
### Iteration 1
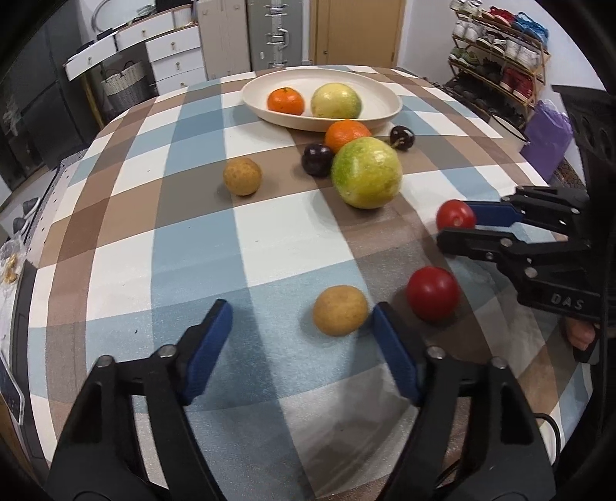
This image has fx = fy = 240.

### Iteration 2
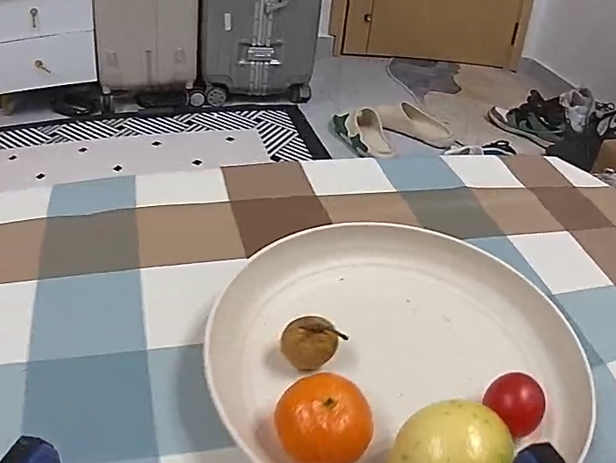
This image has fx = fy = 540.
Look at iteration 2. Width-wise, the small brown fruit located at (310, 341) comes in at 31 millimetres.
